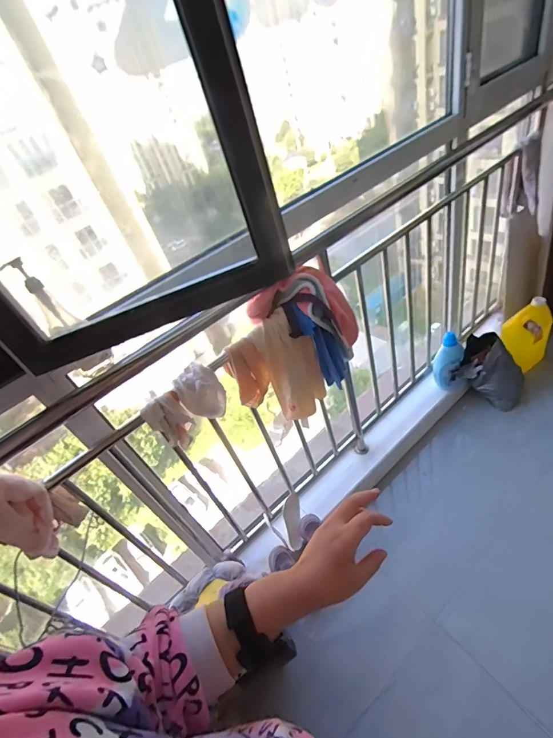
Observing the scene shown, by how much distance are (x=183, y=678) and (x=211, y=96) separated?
0.72 m

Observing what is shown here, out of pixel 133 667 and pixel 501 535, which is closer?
pixel 133 667

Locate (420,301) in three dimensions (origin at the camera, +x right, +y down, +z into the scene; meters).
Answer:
(0.675, -0.318, 1.707)

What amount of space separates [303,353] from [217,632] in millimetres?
847

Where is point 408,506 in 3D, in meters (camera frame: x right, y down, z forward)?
(0.760, 0.790, 2.097)

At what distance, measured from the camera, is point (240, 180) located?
62.6cm

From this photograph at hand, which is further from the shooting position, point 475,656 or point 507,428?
point 507,428

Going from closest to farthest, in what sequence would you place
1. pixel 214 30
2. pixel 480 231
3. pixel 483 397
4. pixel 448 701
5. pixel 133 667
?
pixel 133 667, pixel 214 30, pixel 448 701, pixel 480 231, pixel 483 397

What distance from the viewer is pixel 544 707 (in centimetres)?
107.6

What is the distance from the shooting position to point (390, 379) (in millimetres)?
1821

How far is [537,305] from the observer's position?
177.1cm

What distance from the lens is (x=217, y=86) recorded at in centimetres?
53.1

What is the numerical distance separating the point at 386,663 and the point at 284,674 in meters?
0.35

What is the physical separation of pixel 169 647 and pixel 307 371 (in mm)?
901

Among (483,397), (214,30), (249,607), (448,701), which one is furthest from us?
(483,397)

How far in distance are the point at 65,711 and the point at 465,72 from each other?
1.76m

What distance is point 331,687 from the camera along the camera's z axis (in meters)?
1.19

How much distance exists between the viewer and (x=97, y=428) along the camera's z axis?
1.05 metres

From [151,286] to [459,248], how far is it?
4.741ft

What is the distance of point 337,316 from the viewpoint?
106.5 centimetres

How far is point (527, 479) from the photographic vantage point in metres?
1.61

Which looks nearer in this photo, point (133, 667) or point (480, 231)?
point (133, 667)

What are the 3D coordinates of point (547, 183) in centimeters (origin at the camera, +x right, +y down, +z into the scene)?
(126.6, -86.5, 170.1)
